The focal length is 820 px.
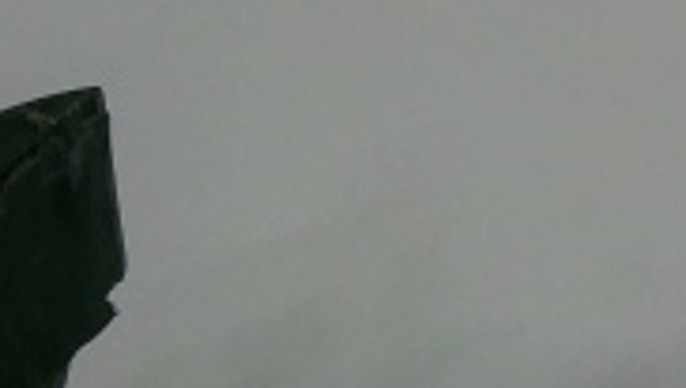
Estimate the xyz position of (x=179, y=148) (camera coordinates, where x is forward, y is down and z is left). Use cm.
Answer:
(23.2, -1.3, 4.4)

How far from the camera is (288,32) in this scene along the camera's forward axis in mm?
264

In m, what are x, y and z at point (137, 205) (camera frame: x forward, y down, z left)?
(0.220, 0.002, 0.052)

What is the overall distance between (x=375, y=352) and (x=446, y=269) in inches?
1.06

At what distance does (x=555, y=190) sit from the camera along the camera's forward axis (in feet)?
0.684

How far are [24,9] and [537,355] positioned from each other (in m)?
0.207

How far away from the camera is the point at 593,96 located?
23.0cm

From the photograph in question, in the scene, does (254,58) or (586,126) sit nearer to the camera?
(586,126)

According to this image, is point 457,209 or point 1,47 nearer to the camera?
point 457,209

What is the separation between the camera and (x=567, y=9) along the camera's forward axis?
0.847ft

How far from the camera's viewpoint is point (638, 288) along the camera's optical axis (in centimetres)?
18.7

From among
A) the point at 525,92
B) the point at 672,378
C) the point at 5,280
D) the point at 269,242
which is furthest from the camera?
the point at 525,92

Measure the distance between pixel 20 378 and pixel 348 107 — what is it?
0.165 m

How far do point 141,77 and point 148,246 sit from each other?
0.218 feet

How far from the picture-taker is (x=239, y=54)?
0.846 feet

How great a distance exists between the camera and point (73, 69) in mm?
259

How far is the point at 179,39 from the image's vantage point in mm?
265

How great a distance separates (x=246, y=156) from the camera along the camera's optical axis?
8.95 inches

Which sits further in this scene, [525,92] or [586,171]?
[525,92]

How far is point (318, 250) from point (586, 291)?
64mm

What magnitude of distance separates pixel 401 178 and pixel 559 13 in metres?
0.088

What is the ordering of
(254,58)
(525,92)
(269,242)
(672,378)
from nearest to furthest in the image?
1. (672,378)
2. (269,242)
3. (525,92)
4. (254,58)

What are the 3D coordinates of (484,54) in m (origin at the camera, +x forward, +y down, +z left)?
(0.248, -0.043, -0.044)
